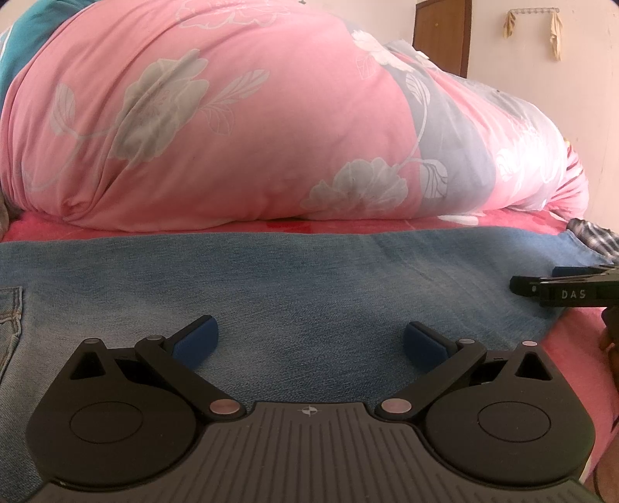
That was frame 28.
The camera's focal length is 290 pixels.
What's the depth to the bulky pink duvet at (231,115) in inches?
I'd estimate 8.4 inches.
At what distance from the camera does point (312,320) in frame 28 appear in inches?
Close to 6.1 inches.
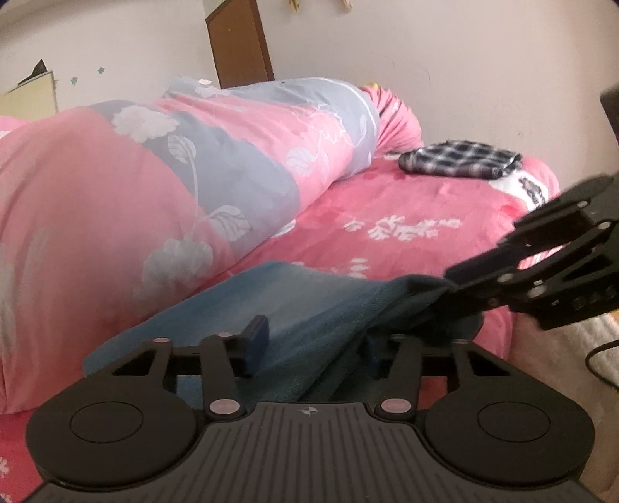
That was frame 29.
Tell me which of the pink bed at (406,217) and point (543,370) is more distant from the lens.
It's the pink bed at (406,217).
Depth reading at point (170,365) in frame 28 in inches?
That's 2.9 inches.
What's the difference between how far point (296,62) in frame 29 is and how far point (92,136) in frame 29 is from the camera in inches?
Depth difference is 49.2 inches.
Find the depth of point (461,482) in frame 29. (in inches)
Maybe 1.4 inches.
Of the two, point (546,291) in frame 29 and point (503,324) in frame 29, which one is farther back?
Point (503,324) in frame 29 is the more distant one.
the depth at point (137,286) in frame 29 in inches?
It's 10.0 inches away.
